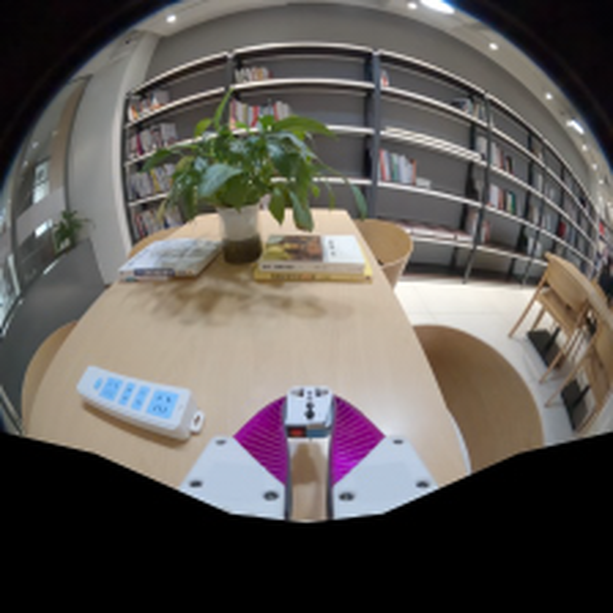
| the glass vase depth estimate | 501mm |
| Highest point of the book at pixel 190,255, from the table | 35mm |
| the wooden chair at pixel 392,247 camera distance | 853mm |
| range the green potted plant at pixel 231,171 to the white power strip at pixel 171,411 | 348mm |
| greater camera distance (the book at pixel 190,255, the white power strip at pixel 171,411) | The book |
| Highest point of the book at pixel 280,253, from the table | 44mm |
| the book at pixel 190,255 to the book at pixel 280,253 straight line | 222mm |
